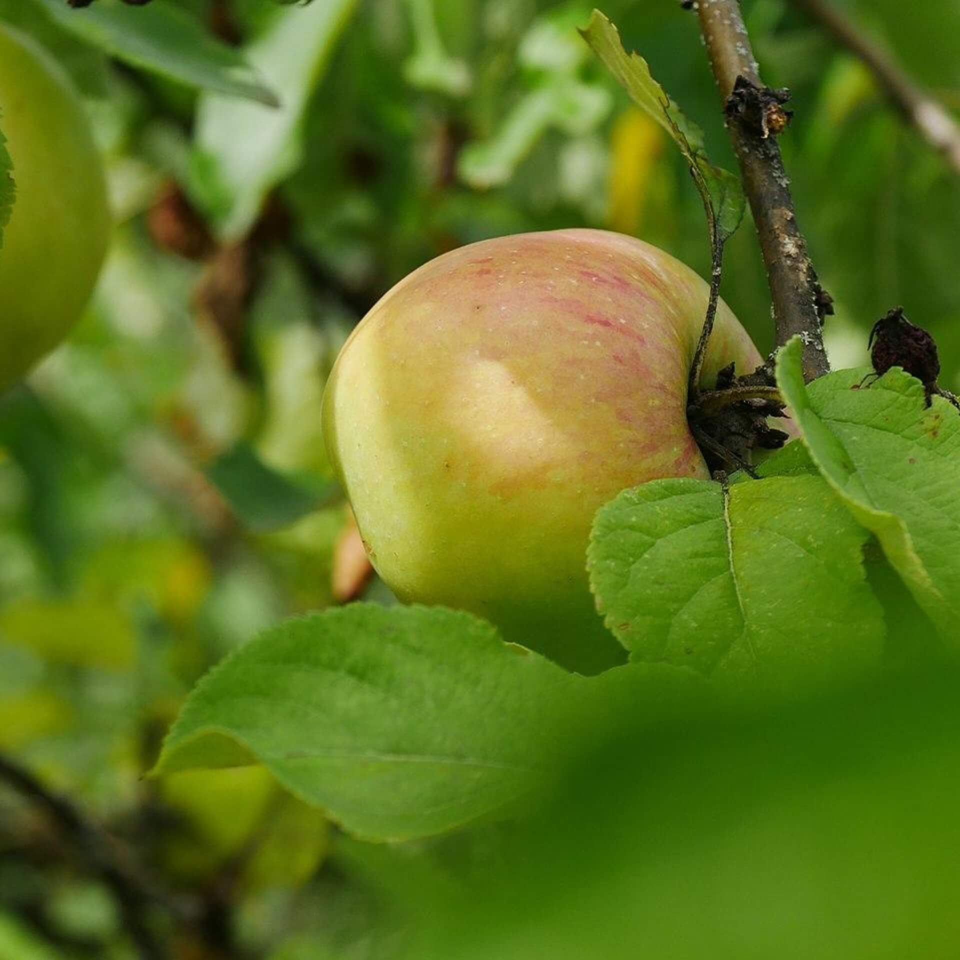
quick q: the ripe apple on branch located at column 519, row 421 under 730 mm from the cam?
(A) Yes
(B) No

(A)

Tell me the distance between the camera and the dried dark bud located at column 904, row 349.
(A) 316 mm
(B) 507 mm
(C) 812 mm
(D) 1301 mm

(A)

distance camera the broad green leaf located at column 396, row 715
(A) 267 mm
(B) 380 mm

(A)

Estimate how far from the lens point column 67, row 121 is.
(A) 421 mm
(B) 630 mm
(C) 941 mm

(A)

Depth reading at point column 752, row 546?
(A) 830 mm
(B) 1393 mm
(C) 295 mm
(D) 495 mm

(C)

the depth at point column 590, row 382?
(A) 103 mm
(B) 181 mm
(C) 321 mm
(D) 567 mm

(C)

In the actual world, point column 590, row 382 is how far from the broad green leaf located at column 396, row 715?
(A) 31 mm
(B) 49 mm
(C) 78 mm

(C)

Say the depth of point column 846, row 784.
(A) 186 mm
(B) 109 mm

(A)

